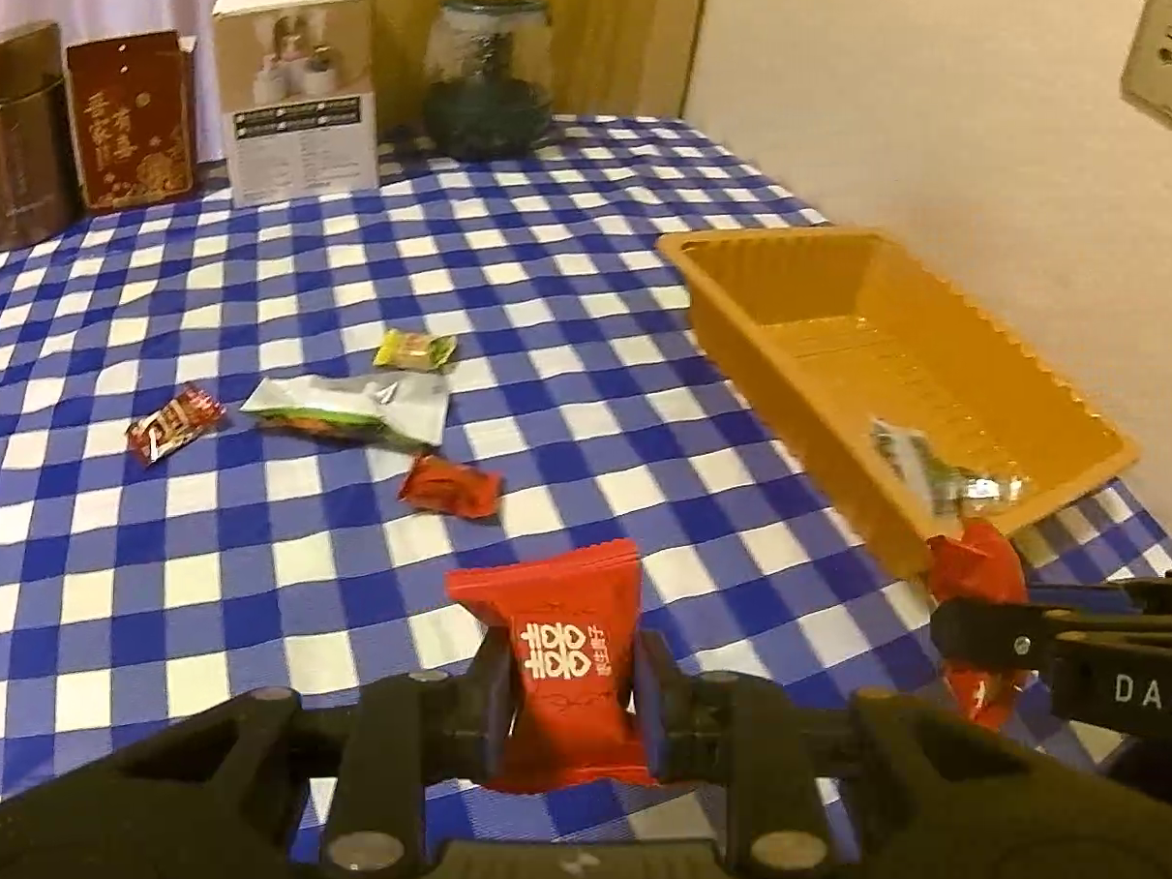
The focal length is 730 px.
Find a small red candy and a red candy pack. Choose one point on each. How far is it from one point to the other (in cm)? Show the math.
Small red candy: pixel (450, 486), depth ≈ 33.7 cm
Red candy pack: pixel (564, 675), depth ≈ 12.7 cm
Difference across the image ≈ 6.5 cm
Depth difference = 33.7 - 12.7 = 21.0 cm
Total distance = √(difference across the image² + depth difference²) = √(6.5² + 21.0²) = 22.0 cm
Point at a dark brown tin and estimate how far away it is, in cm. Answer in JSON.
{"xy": [12, 137], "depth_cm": 41.5}
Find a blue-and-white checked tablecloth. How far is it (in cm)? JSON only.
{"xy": [65, 554], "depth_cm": 28.7}
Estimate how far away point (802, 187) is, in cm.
67.9
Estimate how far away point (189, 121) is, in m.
0.52
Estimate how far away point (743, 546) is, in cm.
34.7
